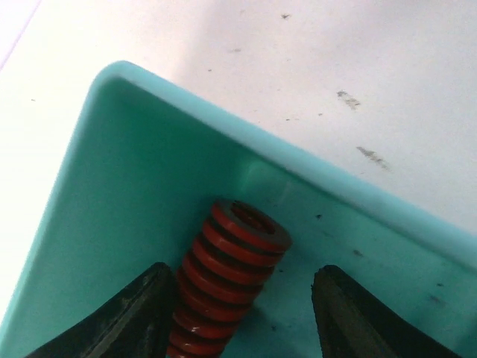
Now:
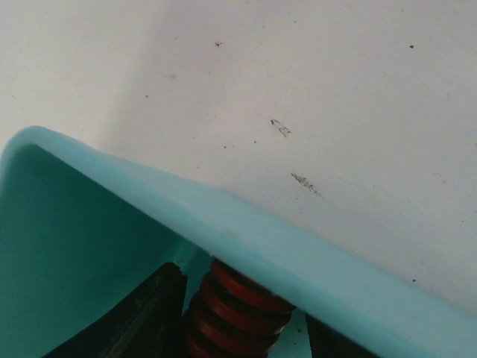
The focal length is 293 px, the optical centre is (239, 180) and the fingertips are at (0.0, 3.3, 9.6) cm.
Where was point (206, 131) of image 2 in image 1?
[268, 104]
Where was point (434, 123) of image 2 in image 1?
out of view
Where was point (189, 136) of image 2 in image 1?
[251, 108]
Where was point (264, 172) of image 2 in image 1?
[329, 145]
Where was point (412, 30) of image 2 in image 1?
out of view
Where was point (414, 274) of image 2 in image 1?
out of view
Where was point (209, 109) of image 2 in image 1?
[273, 81]
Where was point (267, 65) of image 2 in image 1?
[337, 36]
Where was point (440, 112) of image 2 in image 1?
out of view
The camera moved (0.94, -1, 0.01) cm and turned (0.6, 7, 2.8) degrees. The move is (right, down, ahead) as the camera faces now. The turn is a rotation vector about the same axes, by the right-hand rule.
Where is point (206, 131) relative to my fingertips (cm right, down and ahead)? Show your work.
Same point in image 1: (268, 104)
Lens distortion: small
Corrected for the turn = (268, 104) rotated by (-0.6, -7, -2.8) degrees = (228, 107)
Parallax in y = 107 - 131 = -24 px
Pixels from centre = 107 - 180 = -73 px
Depth = (focal length × move down - pixels from centre × move ahead) / parallax = (293 × (-1) - (-73) × 0.01) / (-24) = (-293 - (-0.73)) / (-24) = -292.27 / (-24) = 12.2 cm
Right of the camera = (x - centre x) × depth / focal length = (206 - 239) × 12.2 / 293 = -1.4 cm
Down from the camera = (y - centre y) × depth / focal length = (131 - 180) × 12.2 / 293 = -2.0 cm
From the fingertips = (right, down, depth) - fingertips = (-1.4, -2.0, 12.2) - (0.0, 3.3, 9.6) = (-1.4, -5.3, 2.6) cm
If I closed now, would that point be between the fingertips? no
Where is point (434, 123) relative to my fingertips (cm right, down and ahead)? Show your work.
Same point in image 1: out of view, so can't triangulate
Depth ≈ 9.4 cm
Right of the camera = (x - centre x) × depth / focal length = (434 - 239) × 9.4 / 293 = 6.3 cm
Down from the camera = (y - centre y) × depth / focal length = (123 - 180) × 9.4 / 293 = -1.8 cm
From the fingertips = (right, down, depth) - fingertips = (6.3, -1.8, 9.4) - (0.0, 3.3, 9.6) = (6.3, -5.1, -0.2) cm
If I closed now, would that point be between the fingertips? no
